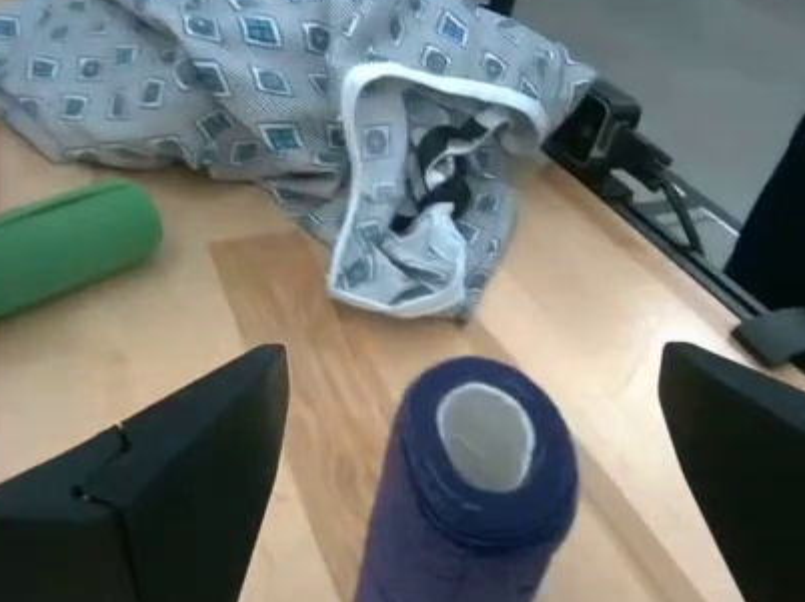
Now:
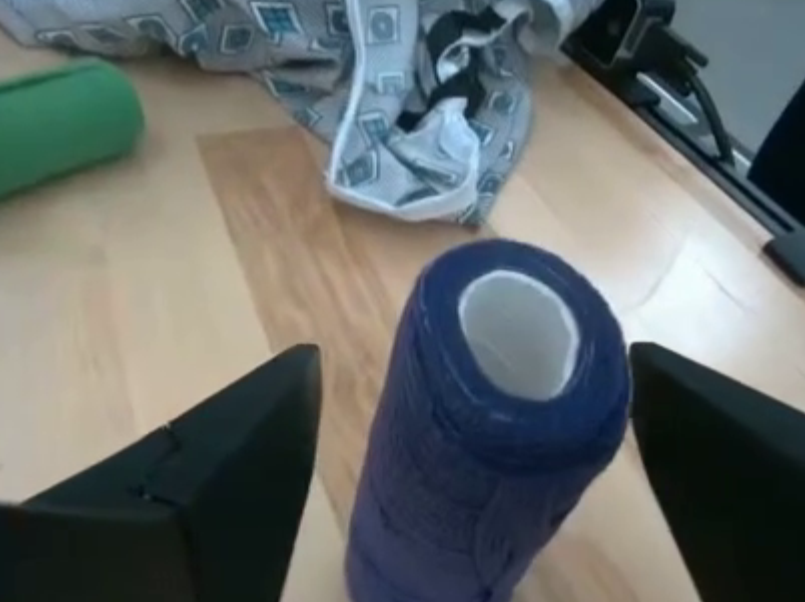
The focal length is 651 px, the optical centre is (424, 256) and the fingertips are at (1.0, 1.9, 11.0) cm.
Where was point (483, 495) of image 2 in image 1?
[460, 571]
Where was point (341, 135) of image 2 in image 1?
[340, 241]
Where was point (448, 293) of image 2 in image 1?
[430, 403]
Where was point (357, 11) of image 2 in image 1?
[353, 133]
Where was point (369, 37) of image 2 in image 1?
[364, 153]
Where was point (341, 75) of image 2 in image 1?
[339, 184]
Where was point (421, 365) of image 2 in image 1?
[408, 466]
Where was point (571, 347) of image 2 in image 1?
[528, 447]
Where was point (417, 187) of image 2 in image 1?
[410, 285]
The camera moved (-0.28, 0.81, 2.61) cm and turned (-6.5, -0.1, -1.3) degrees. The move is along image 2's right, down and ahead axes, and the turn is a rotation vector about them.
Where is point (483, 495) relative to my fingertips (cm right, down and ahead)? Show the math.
In image 1: (460, 571)
Lens distortion: small
With the camera's turn undone = (460, 571) rotated by (6.5, 0.1, 1.3) degrees = (453, 485)
Shift in x = 453 - 483 = -30 px
Pixels from centre = 453 - 424 = 29 px
Depth = (focal length * move right - pixels from centre * move ahead) / shift = (651 * (-0.28) - 29 * 2.61) / (-30) = (-182.28 - 75.69) / (-30) = -257.97 / (-30) = 8.6 cm
Right of the camera = (x - centre x) * depth / focal length = (483 - 424) * 8.6 / 651 = 0.8 cm
Down from the camera = (y - centre y) * depth / focal length = (495 - 256) * 8.6 / 651 = 3.2 cm
Offset = (right, down, depth) - fingertips = (0.8, 3.2, 8.6) - (1.0, 1.9, 11.0) = (-0.2, 1.3, -2.4) cm
Would the fingertips close on that exact spot? maybe
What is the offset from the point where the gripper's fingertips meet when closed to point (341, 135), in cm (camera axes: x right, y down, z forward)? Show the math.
In image 1: (340, 241)
Lens distortion: small
With the camera's turn undone = (340, 241) rotated by (6.5, 0.1, 1.3) degrees = (342, 165)
Shift in y = 165 - 135 = 30 px
Pixels from centre = 165 - 256 = -91 px
Depth = (focal length * move down - pixels from centre * move ahead) / shift = (651 * 0.81 - (-91) * 2.61) / 30 = (527.31 - (-237.51)) / 30 = 764.82 / 30 = 25.5 cm
Right of the camera = (x - centre x) * depth / focal length = (341 - 424) * 25.5 / 651 = -3.3 cm
Down from the camera = (y - centre y) * depth / focal length = (135 - 256) * 25.5 / 651 = -4.7 cm
Offset = (right, down, depth) - fingertips = (-3.3, -4.7, 25.5) - (1.0, 1.9, 11.0) = (-4.3, -6.6, 14.5) cm
Would the fingertips close on that exact spot? no
